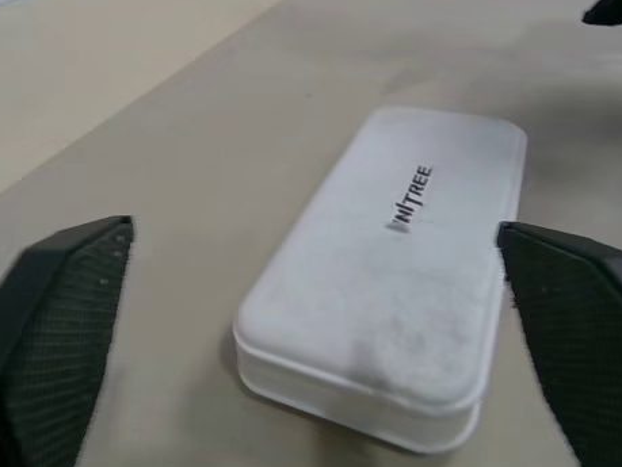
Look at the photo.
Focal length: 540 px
Operator: Is the separation between the spot at (x=400, y=376) and the camera under 370 mm?
Robot: yes
Operator: Is the separation between the spot at (x=221, y=68) and the camera under 900 mm?
Robot: yes
Operator: Is the separation between the spot at (x=377, y=201) and the camera under 100 mm?
Robot: no
Operator: Is the separation between the spot at (x=541, y=324) and the camera under 36 mm?
Robot: no
Operator: Is the separation between the spot at (x=39, y=169) and the camera under 190 mm?
Robot: no
Operator: Is the separation between the spot at (x=68, y=376) and the camera under 30 mm?
Robot: no
